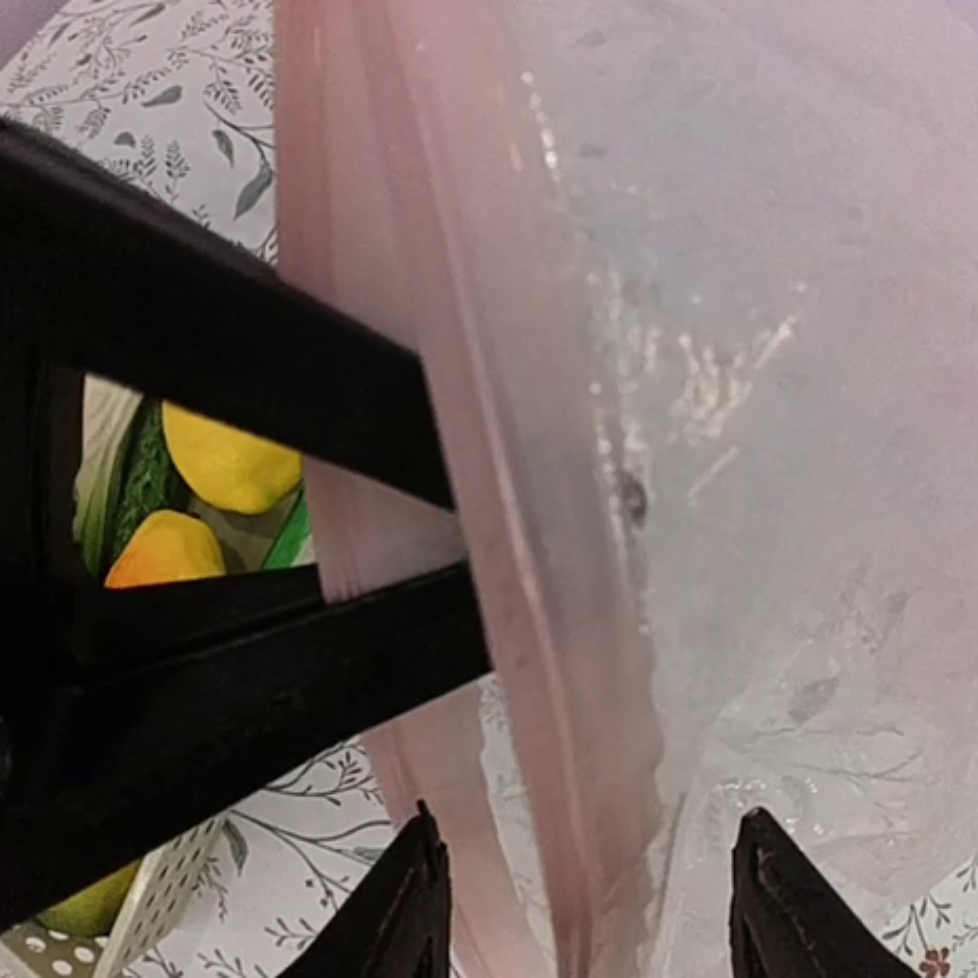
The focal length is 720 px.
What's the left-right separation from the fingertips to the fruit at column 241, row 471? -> 130 mm left or so.
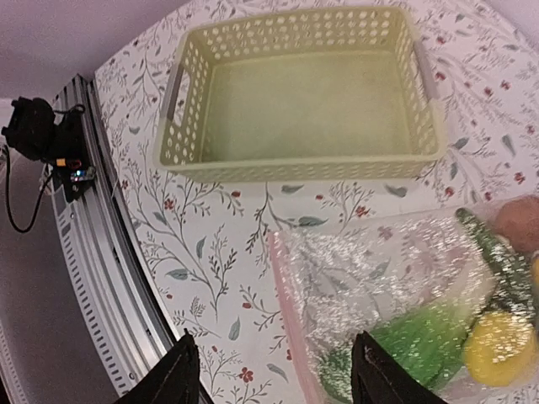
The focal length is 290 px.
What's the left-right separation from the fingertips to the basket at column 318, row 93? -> 62 mm right or so.
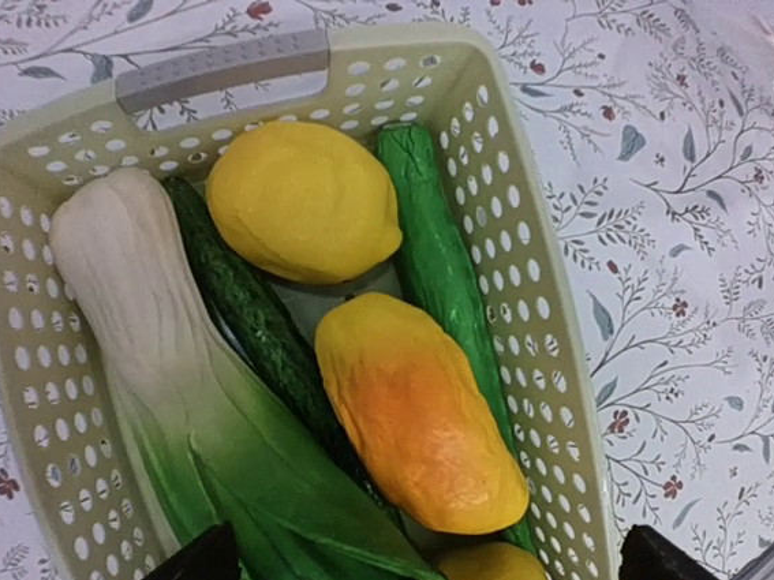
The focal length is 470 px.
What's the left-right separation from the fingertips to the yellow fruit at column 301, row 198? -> 48 mm left or so.
